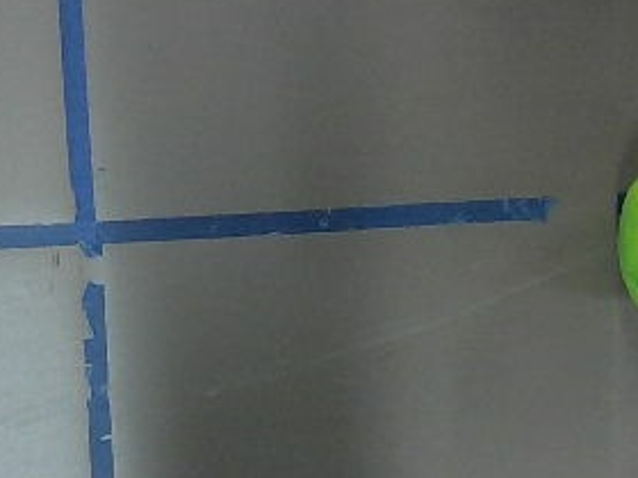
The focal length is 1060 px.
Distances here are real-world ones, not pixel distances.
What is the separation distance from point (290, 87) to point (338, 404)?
5.58 inches

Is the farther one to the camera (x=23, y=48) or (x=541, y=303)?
(x=541, y=303)

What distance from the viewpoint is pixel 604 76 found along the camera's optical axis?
483 mm

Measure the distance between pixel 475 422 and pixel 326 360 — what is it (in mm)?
74

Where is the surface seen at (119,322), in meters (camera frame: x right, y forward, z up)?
(-0.087, 0.456, -0.036)

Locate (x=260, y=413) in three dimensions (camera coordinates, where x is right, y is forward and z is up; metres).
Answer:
(-0.026, 0.469, -0.078)

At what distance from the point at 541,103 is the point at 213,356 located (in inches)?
7.18

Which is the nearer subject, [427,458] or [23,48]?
[23,48]

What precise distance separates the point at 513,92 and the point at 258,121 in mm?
113

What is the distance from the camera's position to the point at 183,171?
0.455m

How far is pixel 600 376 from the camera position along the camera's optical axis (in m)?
0.494

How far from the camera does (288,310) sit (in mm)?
467

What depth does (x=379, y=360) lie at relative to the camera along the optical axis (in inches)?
18.74

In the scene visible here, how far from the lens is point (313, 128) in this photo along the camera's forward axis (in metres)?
0.463

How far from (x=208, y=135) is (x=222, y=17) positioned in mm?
51

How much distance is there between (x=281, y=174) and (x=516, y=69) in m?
0.113

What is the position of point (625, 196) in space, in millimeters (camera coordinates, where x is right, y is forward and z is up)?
(136, 489, 19)

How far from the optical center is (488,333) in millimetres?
484

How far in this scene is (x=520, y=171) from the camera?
0.480 meters

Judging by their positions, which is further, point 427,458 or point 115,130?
point 427,458

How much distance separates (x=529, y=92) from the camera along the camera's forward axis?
47.8 centimetres
